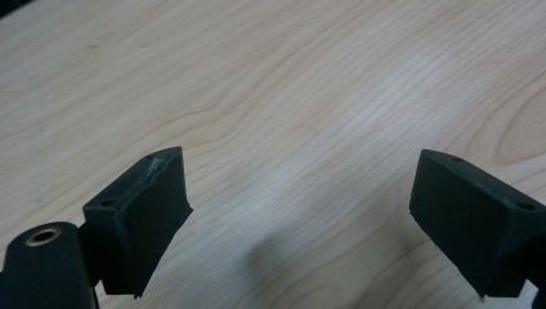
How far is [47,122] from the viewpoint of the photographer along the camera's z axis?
0.208 metres

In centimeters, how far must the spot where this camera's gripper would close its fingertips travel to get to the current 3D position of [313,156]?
2.4

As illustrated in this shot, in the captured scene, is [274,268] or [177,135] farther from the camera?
[177,135]

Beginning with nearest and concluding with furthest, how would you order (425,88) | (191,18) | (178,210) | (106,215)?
(106,215) < (178,210) < (425,88) < (191,18)

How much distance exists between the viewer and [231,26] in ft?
0.682

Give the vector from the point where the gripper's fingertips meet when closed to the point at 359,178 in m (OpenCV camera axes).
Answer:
(0.028, 0.004, 0.010)

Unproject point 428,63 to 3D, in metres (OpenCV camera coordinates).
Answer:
(0.081, -0.047, 0.143)

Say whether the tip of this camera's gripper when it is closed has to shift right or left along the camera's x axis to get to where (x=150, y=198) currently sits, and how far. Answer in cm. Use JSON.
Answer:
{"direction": "left", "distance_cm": 4.3}

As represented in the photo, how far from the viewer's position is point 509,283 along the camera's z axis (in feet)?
0.211

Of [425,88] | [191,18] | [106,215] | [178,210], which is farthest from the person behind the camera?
[191,18]

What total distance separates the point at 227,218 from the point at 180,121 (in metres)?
0.073

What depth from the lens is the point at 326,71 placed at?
0.159 meters

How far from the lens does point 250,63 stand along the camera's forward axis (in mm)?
180

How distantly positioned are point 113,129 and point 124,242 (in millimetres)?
144

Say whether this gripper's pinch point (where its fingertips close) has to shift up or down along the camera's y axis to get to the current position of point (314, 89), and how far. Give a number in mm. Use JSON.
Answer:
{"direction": "up", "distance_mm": 42}

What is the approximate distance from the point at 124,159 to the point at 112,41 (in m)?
0.140

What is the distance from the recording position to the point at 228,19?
21.2 cm

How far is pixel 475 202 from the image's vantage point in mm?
68

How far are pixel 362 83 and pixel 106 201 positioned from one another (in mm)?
130

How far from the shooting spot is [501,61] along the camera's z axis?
0.133 m

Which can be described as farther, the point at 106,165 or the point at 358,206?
the point at 106,165

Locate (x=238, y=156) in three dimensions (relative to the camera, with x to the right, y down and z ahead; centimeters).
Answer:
(-1.7, 0.1, 14.5)

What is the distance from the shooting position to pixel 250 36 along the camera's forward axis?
0.638 ft

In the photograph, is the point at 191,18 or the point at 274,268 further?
the point at 191,18

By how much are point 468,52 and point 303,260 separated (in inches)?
5.19

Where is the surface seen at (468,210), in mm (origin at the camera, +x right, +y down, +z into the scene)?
(50, 14, 71)

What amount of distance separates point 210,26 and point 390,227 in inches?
7.52
